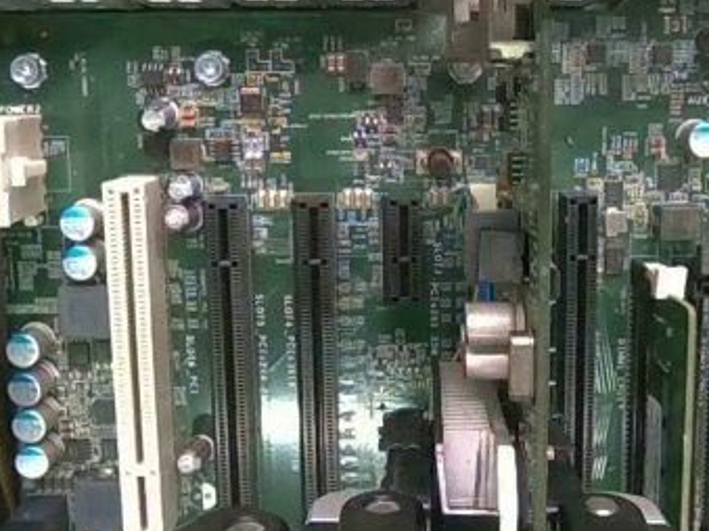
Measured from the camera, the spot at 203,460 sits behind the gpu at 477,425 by 7 cm.
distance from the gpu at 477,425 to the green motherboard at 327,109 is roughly 9 cm
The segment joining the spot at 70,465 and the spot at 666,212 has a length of 16 cm.
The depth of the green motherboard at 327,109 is 19 cm.
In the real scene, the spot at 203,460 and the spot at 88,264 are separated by 5 cm, point to point.
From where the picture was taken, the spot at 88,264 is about 19 cm away.
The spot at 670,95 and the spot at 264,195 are 10 cm apart.
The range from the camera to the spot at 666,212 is 19 cm.
